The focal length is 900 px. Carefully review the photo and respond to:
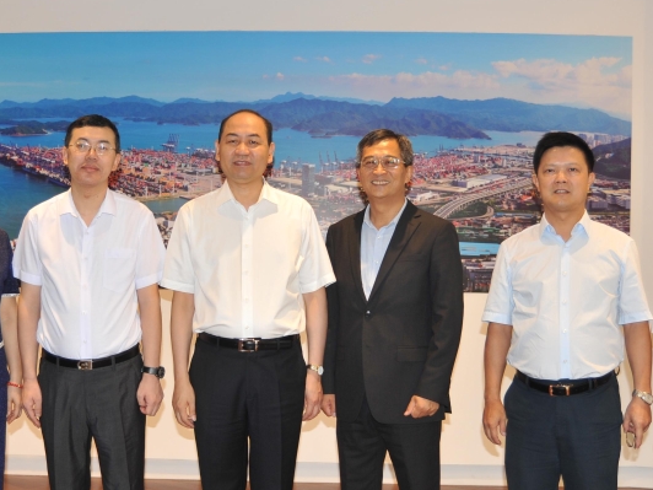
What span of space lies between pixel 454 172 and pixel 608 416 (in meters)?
3.20

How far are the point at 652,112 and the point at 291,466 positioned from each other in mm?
4021

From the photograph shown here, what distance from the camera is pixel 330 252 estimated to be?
3471 millimetres

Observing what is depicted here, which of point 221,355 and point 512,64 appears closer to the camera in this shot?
point 221,355

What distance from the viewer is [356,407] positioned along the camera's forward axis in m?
3.32

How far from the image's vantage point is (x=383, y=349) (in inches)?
128

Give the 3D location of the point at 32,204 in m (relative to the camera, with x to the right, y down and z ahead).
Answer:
(-1.99, -0.27, 5.99)

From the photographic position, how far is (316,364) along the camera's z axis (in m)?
3.38

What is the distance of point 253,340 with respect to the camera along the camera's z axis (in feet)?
10.5

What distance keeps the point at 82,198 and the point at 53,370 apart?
640 millimetres

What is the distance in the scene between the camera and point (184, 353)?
10.9 feet

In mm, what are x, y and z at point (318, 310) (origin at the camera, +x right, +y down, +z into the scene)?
(-32, 243, 3339)

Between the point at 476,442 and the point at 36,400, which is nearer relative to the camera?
the point at 36,400

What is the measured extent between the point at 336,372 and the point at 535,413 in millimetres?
728

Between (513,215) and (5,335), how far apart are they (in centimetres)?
380

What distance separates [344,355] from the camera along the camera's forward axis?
3353 mm

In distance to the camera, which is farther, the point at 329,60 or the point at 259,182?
the point at 329,60

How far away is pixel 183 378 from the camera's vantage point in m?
3.26

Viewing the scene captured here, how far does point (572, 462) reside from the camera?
3159mm

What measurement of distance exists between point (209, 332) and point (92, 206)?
63cm

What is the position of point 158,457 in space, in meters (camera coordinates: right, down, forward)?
(-1.13, 1.44, 5.96)
